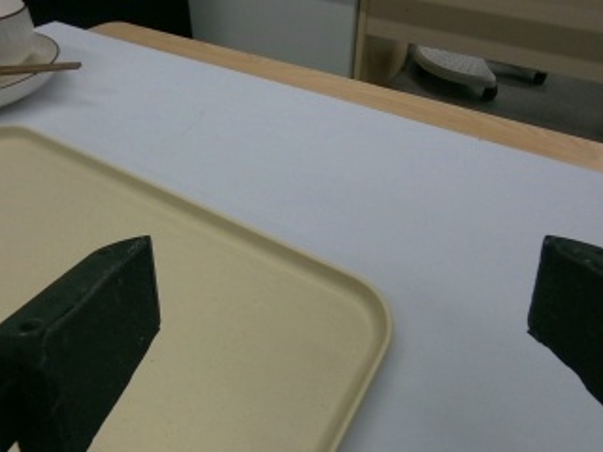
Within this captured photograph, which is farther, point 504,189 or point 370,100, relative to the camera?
point 370,100

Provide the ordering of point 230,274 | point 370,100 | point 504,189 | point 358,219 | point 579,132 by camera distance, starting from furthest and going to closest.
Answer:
point 579,132, point 370,100, point 504,189, point 358,219, point 230,274

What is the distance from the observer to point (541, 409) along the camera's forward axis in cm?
19.4

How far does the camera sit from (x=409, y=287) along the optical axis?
0.246 meters

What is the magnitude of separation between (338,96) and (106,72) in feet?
0.868

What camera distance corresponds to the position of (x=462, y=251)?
0.268 metres

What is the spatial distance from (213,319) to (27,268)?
4.91 inches

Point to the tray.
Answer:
(193, 311)

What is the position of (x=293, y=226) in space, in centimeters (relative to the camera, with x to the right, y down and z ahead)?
(-0.6, 0.1, 28.4)

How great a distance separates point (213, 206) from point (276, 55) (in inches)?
55.51

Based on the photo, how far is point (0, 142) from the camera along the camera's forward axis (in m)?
0.351

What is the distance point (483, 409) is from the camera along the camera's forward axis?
0.635 ft

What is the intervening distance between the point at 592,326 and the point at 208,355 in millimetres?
176

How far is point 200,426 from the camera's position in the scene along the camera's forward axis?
0.608ft

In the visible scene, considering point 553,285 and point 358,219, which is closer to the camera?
point 553,285

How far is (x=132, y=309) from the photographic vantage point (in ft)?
0.260

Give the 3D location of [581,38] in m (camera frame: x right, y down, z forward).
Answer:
(0.752, -0.504, 1.082)

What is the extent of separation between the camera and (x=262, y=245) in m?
0.260
